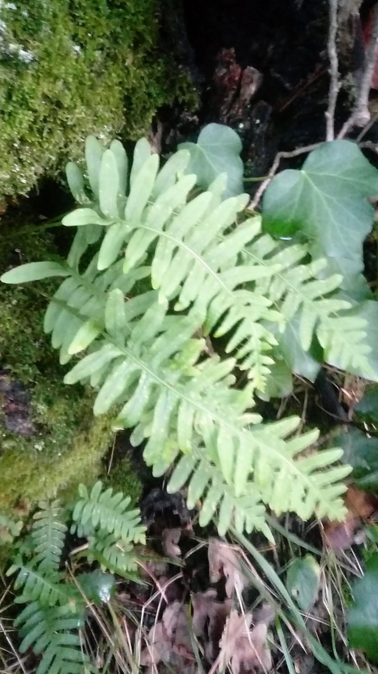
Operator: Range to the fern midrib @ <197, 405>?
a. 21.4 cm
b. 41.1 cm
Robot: b
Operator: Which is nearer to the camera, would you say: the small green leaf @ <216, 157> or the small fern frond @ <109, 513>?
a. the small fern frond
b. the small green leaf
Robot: b
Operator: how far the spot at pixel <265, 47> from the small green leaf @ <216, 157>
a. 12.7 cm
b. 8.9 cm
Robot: b
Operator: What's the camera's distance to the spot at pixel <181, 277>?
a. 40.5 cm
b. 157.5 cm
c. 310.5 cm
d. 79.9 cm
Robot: a
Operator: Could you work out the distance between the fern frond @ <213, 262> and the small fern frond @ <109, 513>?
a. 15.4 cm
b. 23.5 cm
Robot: b
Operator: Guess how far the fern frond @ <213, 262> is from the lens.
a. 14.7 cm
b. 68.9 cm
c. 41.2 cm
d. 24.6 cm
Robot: c
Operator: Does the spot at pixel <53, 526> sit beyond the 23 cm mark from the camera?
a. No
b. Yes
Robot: b
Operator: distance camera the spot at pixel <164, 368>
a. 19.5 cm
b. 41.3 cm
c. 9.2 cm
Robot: b
